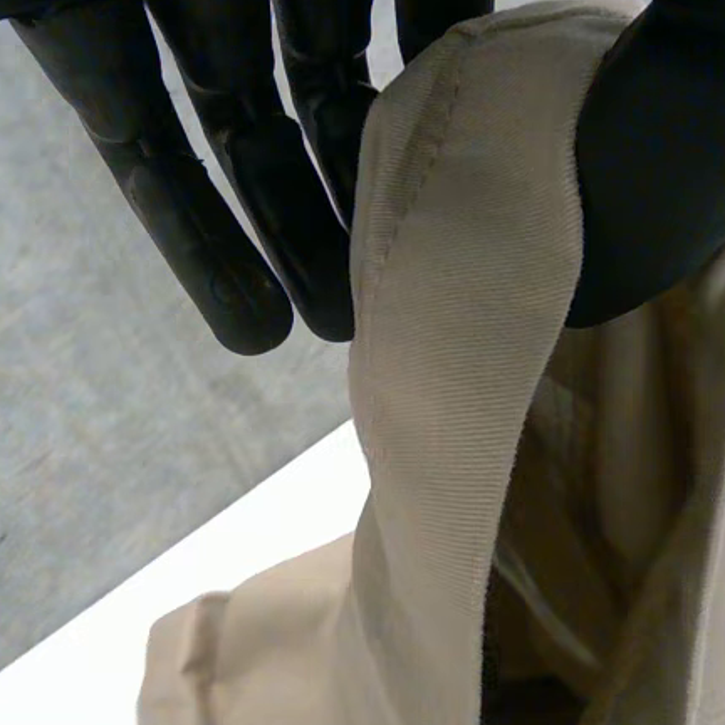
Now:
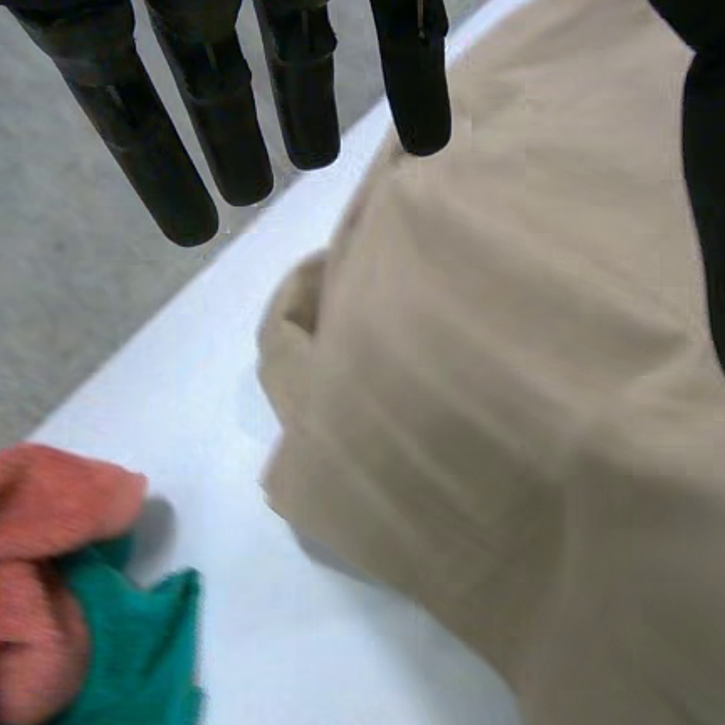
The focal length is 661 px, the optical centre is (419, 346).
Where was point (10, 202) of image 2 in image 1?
out of view
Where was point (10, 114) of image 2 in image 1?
out of view
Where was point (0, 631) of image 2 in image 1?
out of view
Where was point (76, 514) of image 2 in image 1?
out of view
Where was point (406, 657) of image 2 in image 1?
out of view
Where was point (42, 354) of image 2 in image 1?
out of view
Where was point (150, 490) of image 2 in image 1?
out of view
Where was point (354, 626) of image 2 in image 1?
out of view
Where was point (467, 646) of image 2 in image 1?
out of view
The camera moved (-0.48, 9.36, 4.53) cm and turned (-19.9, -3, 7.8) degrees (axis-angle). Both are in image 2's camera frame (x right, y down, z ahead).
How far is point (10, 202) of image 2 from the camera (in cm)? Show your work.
Match in image 1: out of view, so can't triangulate
Depth ≈ 54.4 cm
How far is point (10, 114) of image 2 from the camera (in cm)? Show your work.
Match in image 1: out of view, so can't triangulate
Depth ≈ 52.8 cm
